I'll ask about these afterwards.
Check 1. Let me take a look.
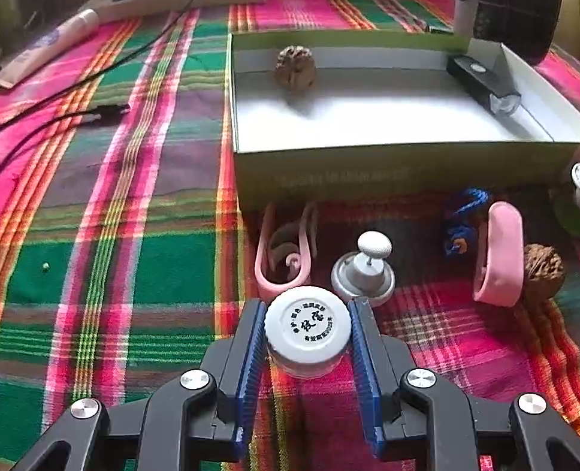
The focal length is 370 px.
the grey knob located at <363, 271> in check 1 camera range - 0.137 m
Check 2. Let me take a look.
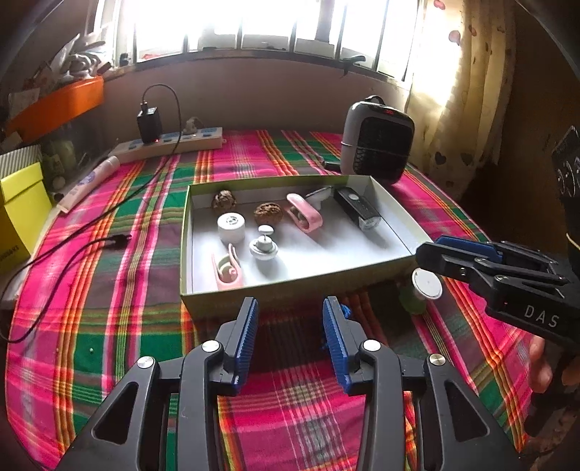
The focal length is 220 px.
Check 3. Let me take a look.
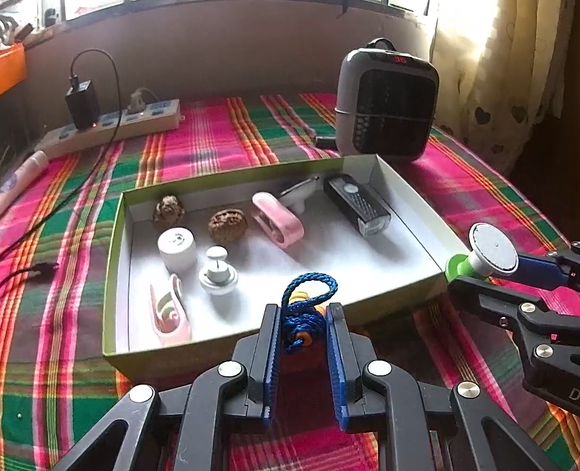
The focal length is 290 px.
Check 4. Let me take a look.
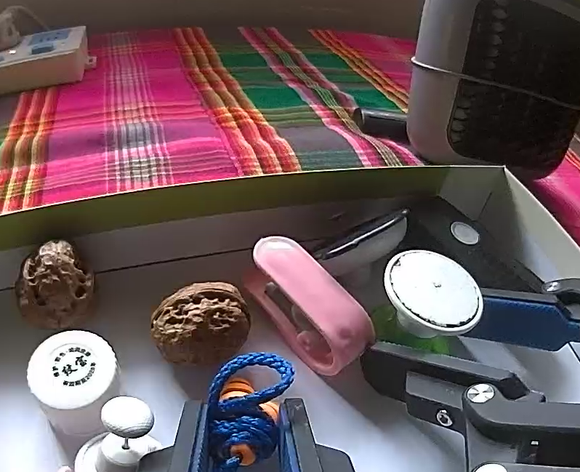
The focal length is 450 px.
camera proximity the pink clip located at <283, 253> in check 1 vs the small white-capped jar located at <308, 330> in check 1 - the small white-capped jar
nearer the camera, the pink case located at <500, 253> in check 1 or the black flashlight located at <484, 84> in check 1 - the pink case
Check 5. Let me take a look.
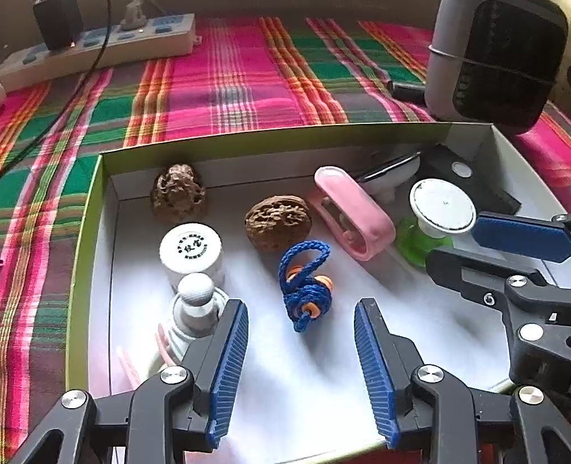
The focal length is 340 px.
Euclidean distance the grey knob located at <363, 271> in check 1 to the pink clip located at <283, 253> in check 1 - 0.034 m
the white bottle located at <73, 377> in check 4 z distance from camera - 0.106 m
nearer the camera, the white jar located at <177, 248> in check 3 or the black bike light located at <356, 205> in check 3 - the white jar
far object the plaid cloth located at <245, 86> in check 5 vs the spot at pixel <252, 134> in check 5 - the plaid cloth located at <245, 86> in check 5
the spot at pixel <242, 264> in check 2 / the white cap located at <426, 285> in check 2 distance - 0.166 m
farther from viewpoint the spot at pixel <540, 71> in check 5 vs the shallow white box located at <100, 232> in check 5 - the spot at pixel <540, 71> in check 5
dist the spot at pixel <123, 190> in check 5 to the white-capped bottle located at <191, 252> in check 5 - 0.066 m
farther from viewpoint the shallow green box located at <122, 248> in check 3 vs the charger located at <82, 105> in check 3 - the charger
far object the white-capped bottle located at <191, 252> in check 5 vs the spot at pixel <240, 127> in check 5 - the spot at pixel <240, 127> in check 5
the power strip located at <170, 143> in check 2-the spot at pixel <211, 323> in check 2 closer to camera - the spot at pixel <211, 323> in check 2
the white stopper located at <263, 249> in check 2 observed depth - 0.195 m
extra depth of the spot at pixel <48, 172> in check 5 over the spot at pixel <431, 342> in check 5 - 0.054 m
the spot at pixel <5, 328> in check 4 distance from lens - 0.132 m
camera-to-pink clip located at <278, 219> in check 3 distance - 0.214 m
